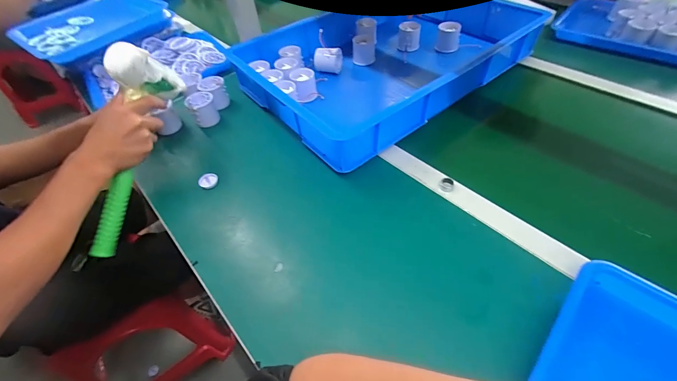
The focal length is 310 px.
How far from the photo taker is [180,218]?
1.606 ft

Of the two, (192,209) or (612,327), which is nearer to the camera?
(612,327)

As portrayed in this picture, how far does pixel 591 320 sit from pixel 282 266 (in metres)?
0.377

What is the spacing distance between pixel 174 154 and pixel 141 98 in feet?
0.387

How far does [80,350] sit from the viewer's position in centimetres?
69.8

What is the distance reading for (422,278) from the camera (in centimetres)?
43.1

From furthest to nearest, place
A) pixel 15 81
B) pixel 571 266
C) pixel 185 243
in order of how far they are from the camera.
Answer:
pixel 15 81 > pixel 185 243 > pixel 571 266

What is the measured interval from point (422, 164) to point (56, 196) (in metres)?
0.533

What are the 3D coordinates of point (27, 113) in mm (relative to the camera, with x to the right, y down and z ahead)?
(-1877, -465, 1870)

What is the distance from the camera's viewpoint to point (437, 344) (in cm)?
36.8

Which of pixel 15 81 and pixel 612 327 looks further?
pixel 15 81

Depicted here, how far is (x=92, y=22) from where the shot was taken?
0.831m

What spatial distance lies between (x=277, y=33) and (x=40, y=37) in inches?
23.68

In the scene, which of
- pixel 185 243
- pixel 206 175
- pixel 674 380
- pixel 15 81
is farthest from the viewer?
pixel 15 81

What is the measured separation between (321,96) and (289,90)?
2.95 inches

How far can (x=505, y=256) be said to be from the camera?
413 mm

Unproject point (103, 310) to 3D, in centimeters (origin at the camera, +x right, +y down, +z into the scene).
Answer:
(-53.0, 27.1, 69.9)

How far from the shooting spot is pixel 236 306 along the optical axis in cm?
40.4

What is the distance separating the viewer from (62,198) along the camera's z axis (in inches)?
16.47

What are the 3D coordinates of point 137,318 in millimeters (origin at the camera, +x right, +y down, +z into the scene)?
(-505, 321, 777)

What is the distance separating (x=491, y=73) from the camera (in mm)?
648

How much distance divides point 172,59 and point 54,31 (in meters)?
0.301
